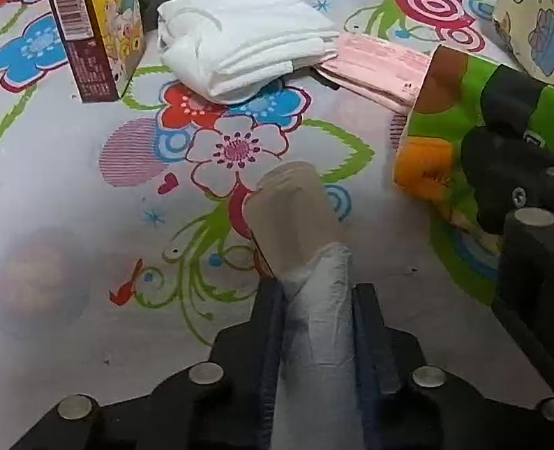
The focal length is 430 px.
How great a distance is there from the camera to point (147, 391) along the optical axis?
0.398 feet

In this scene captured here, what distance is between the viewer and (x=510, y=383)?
11.5 centimetres

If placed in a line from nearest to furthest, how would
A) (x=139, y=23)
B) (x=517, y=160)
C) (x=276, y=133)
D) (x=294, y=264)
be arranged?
1. (x=517, y=160)
2. (x=294, y=264)
3. (x=276, y=133)
4. (x=139, y=23)

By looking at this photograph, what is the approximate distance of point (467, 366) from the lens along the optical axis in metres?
0.12

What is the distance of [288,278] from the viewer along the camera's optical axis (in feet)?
0.40

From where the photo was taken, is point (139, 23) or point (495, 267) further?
point (139, 23)

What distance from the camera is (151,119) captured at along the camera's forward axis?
186 mm

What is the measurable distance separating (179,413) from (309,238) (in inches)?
2.67

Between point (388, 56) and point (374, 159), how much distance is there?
0.208 feet

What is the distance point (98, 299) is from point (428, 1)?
25.7 cm

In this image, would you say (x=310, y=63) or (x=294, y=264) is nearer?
(x=294, y=264)

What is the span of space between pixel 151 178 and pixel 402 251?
3.96 inches

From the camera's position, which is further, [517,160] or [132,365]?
[132,365]

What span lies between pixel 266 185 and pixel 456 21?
185mm

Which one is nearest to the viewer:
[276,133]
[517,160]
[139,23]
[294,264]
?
[517,160]

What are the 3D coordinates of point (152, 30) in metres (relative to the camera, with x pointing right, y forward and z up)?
(-0.077, 0.231, 0.114)

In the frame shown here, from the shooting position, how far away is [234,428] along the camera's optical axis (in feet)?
0.23

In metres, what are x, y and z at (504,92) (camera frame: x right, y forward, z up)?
(0.066, 0.107, 0.037)

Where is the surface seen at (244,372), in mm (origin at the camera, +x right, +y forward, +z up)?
(-7, 84, -30)

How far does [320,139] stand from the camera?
174 millimetres

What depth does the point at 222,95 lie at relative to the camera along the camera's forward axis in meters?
0.18

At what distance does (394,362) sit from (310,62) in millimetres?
147

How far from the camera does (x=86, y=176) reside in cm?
17.0
